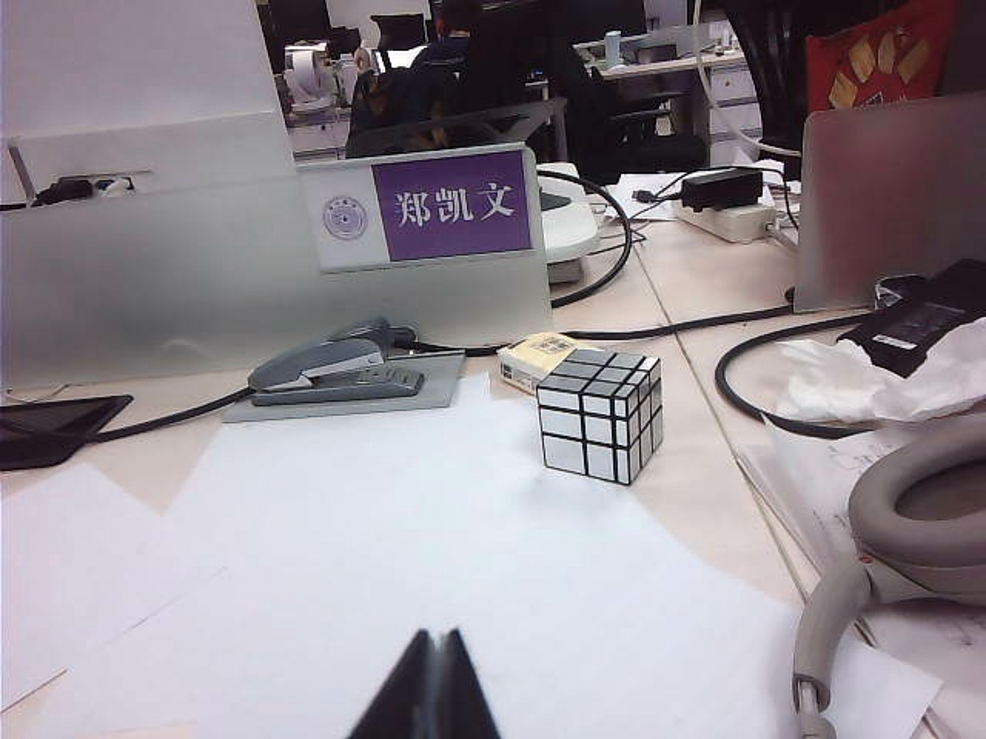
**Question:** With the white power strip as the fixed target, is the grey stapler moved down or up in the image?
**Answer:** up

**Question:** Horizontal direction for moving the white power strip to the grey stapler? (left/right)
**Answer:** left

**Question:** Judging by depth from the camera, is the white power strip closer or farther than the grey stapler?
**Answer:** farther

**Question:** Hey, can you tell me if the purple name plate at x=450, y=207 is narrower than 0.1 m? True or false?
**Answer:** true

